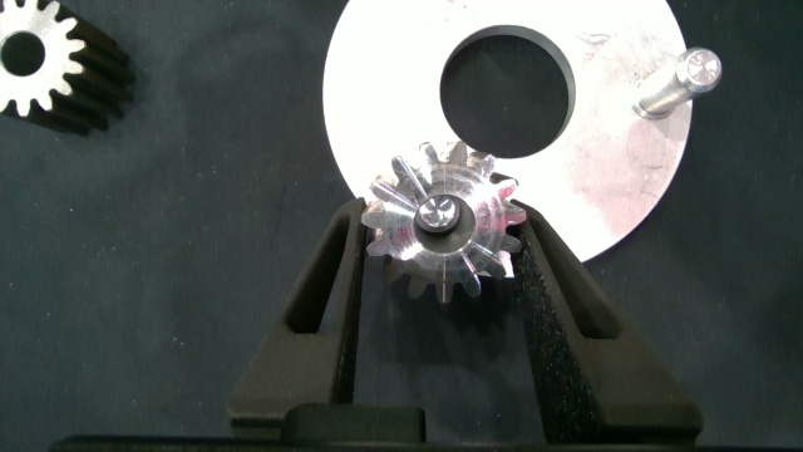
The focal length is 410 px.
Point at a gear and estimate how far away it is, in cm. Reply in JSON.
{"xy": [439, 214], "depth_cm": 10.2}
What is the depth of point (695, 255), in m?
0.157
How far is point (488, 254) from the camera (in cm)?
10.2
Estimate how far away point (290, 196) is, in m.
0.156
